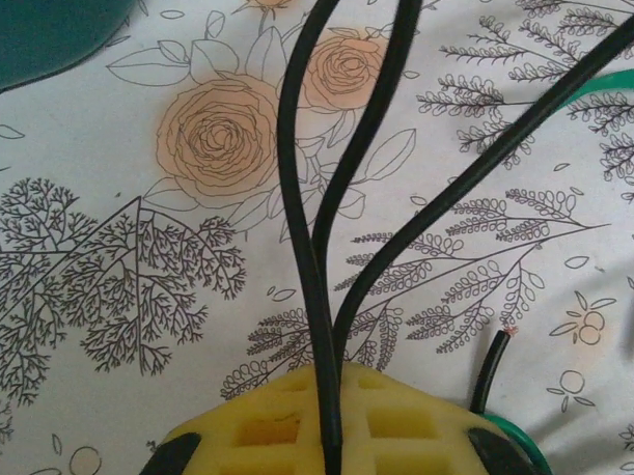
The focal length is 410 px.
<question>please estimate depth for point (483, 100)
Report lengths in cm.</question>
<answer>11.8 centimetres</answer>
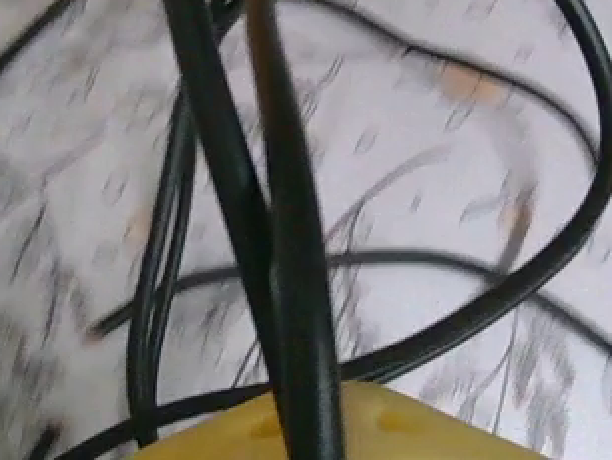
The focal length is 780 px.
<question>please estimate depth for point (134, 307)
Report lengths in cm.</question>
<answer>16.9 centimetres</answer>
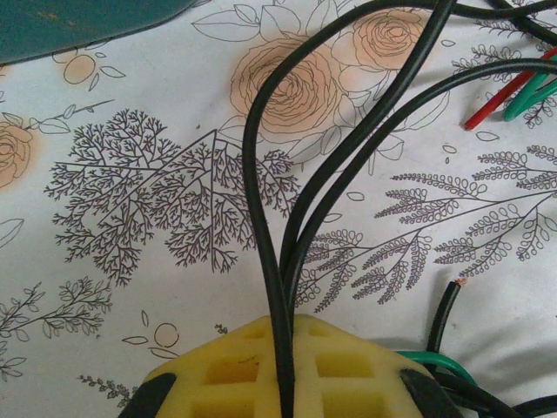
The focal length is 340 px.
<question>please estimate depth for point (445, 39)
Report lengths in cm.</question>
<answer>11.9 centimetres</answer>
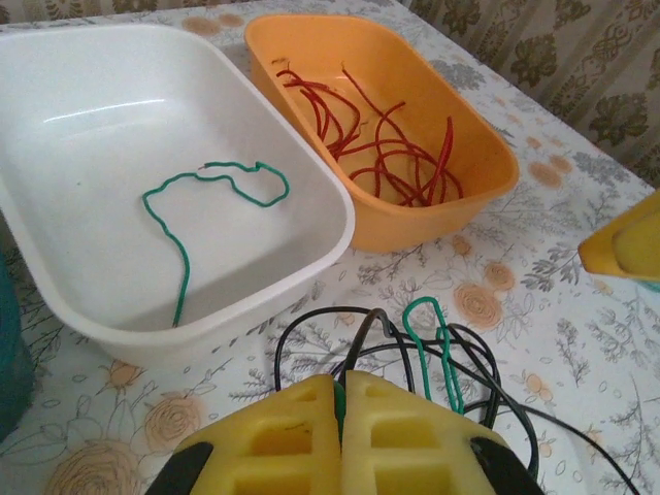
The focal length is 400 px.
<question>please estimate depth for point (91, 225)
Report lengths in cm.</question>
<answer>25.7 centimetres</answer>
